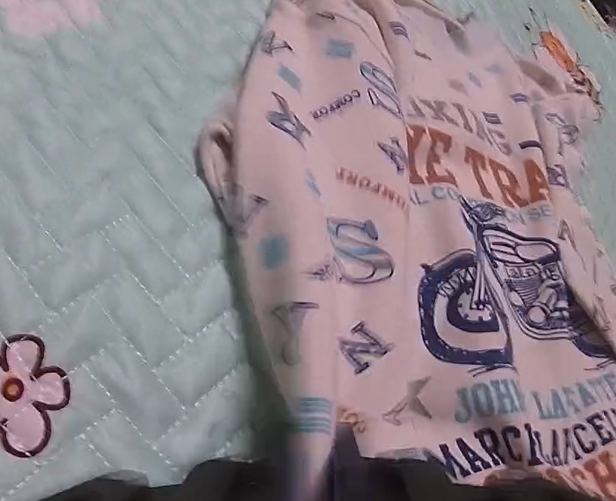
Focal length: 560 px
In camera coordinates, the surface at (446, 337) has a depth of 20.2 cm.
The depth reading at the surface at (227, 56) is 23.4 cm.
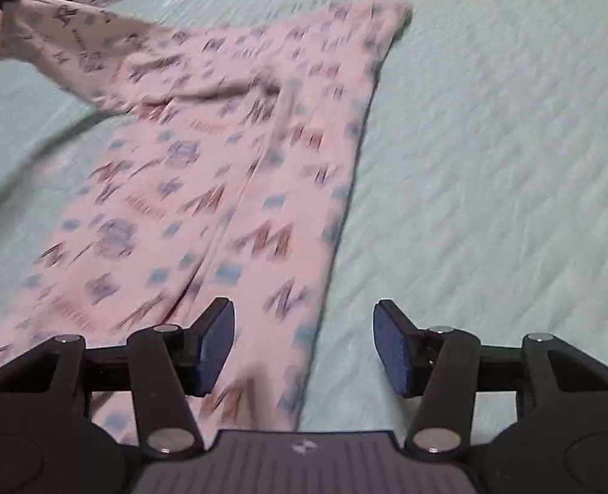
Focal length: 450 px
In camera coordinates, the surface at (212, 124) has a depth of 32.9 cm.
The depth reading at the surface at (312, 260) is 21.5 cm.
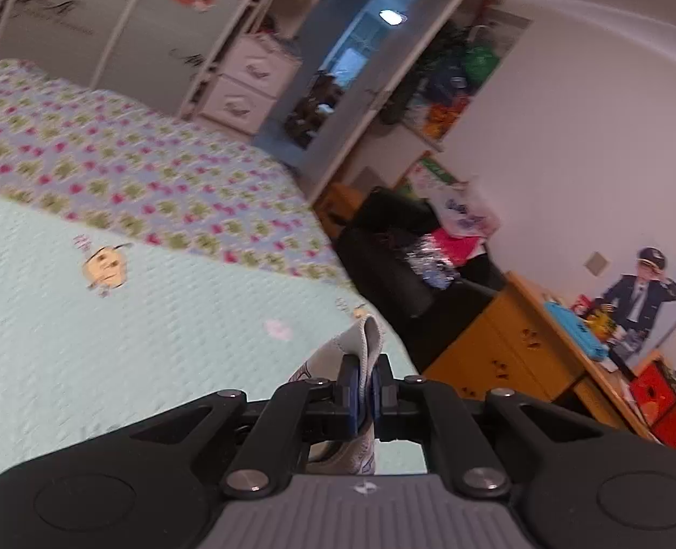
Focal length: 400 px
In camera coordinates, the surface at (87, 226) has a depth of 62.5 cm.
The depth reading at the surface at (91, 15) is 140.3 cm.
